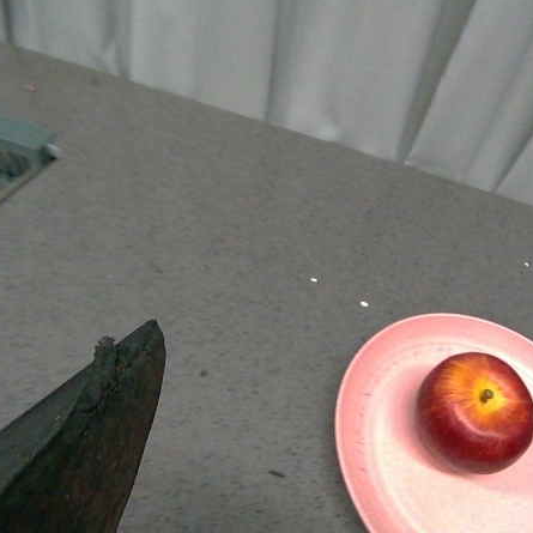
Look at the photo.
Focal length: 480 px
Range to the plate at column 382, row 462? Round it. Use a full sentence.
The camera is separated from the plate at column 382, row 462 by 0.34 m.
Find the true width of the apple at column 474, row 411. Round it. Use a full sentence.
To grasp the apple at column 474, row 411, the gripper must open about 0.08 m.
